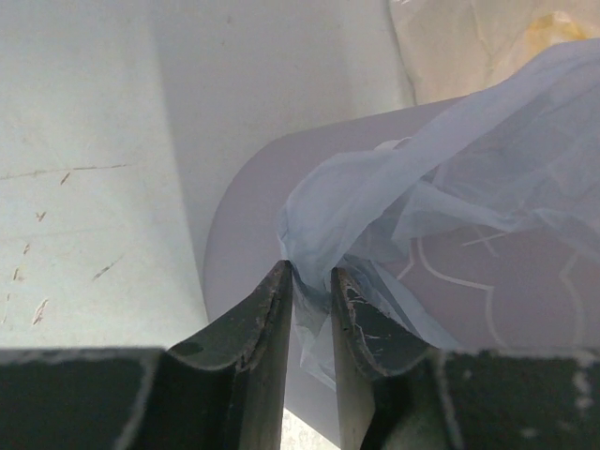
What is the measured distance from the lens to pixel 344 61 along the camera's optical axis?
30.8 centimetres

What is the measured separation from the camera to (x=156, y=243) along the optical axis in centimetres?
21.8

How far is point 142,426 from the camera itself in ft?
0.10

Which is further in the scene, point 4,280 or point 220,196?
point 220,196

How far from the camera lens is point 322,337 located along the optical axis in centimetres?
15.5

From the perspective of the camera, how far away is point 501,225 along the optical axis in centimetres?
13.1

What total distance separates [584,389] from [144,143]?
8.36 inches

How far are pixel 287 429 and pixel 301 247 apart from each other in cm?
20.9

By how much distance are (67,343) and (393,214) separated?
0.16 m

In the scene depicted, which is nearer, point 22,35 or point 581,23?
point 22,35

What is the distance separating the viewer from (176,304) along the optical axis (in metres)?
0.23

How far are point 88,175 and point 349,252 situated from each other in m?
0.13

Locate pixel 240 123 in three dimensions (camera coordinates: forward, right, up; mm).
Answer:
(248, -36, 62)

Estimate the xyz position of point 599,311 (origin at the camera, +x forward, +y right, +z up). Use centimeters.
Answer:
(10.9, 8.4, -2.4)

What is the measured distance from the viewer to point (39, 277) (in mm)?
182

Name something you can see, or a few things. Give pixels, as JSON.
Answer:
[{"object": "pale blue-grey trash bag", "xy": [523, 159]}]

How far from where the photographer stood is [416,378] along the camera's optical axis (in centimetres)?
3.8

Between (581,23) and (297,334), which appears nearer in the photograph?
(297,334)
